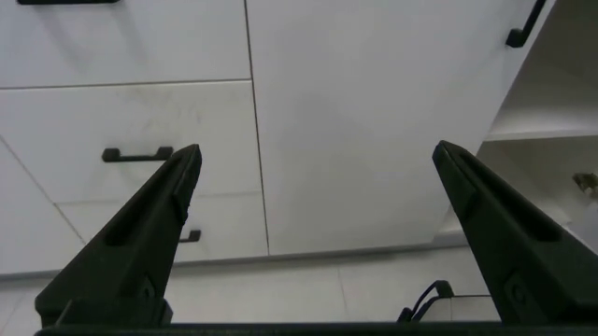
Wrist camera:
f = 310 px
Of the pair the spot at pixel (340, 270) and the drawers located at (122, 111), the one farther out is the spot at pixel (340, 270).
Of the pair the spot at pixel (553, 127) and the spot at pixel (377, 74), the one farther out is the spot at pixel (553, 127).
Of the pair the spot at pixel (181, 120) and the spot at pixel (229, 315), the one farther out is the spot at pixel (229, 315).
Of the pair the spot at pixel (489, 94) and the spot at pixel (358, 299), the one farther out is the spot at pixel (358, 299).
